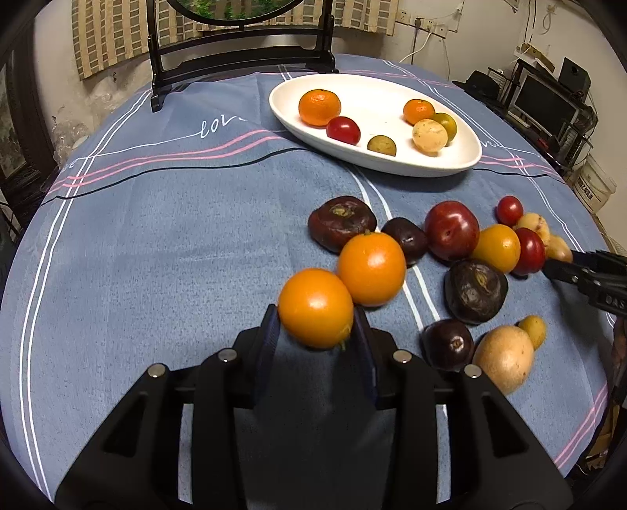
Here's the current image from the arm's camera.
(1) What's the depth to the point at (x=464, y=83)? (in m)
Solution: 0.901 meters
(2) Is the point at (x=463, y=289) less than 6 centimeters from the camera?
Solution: No
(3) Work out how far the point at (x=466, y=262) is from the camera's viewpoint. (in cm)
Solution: 13.2 centimeters
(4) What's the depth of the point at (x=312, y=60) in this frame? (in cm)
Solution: 38.9 centimeters
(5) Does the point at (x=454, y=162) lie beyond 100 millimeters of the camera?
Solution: Yes
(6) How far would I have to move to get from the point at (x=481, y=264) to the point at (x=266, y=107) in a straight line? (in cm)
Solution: 28.9 centimeters
